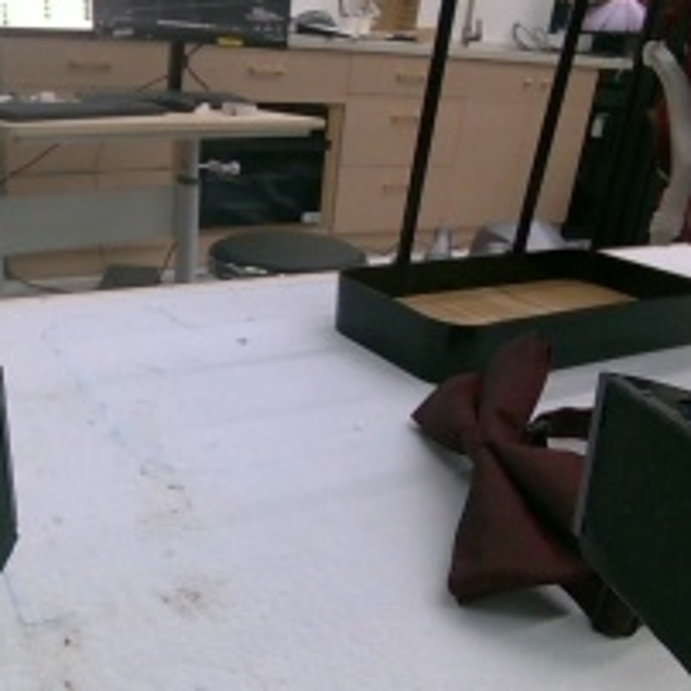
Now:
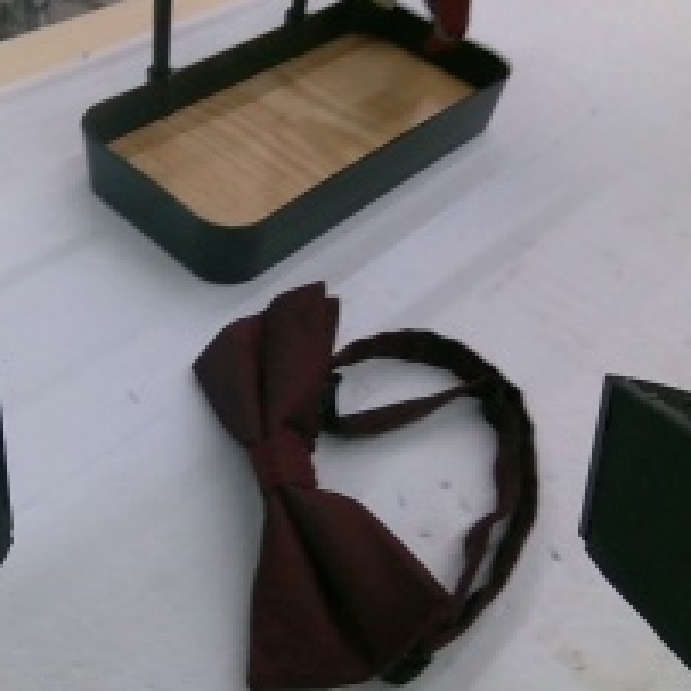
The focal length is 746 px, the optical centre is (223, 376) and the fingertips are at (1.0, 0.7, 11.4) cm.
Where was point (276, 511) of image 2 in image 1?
[485, 457]
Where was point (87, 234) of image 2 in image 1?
[329, 348]
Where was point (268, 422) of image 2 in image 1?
[481, 412]
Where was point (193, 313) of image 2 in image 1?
[413, 395]
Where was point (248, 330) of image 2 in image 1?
[465, 379]
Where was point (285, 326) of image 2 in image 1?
[503, 358]
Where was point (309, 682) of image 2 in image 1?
[513, 583]
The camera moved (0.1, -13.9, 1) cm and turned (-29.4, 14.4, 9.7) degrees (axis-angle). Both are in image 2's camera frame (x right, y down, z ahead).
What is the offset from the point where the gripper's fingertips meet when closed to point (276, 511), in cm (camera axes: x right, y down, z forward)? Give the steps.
Match in image 1: (485, 457)
Lens distortion: small
With the camera's turn undone = (485, 457) rotated by (29.4, -14.4, -9.7) degrees = (275, 30)
Shift in y = 30 - 511 = -481 px
Pixels from centre = 30 - 376 = -346 px
Depth = (focal length * move down - pixels from centre * move ahead) / shift = (746 * (-13.9) - (-346) * 1) / (-481) = (-10369.4 - (-346)) / (-481) = -10023.4 / (-481) = 20.8 cm
Right of the camera = (x - centre x) * depth / focal length = (276 - 223) * 20.8 / 746 = 1.5 cm
Down from the camera = (y - centre y) * depth / focal length = (511 - 376) * 20.8 / 746 = 3.8 cm
From the fingertips = (right, down, depth) - fingertips = (1.5, 3.8, 20.8) - (1.0, 0.7, 11.4) = (0.5, 3.1, 9.4) cm
Is that point where the fingertips would close? no
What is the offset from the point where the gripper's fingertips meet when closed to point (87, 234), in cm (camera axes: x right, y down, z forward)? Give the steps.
Match in image 1: (329, 348)
Lens distortion: small
With the camera's turn undone = (329, 348) rotated by (29.4, -14.4, -9.7) degrees = (94, -86)
Shift in y = -86 - 234 = -320 px
Pixels from centre = -86 - 376 = -462 px
Depth = (focal length * move down - pixels from centre * move ahead) / shift = (746 * (-13.9) - (-462) * 1) / (-320) = (-10369.4 - (-462)) / (-320) = -9907.4 / (-320) = 31.0 cm
Right of the camera = (x - centre x) * depth / focal length = (87 - 223) * 31.0 / 746 = -5.7 cm
Down from the camera = (y - centre y) * depth / focal length = (234 - 376) * 31.0 / 746 = -5.9 cm
From the fingertips = (right, down, depth) - fingertips = (-5.7, -5.9, 31.0) - (1.0, 0.7, 11.4) = (-6.7, -6.6, 19.6) cm
Is that point where the fingertips would close? no
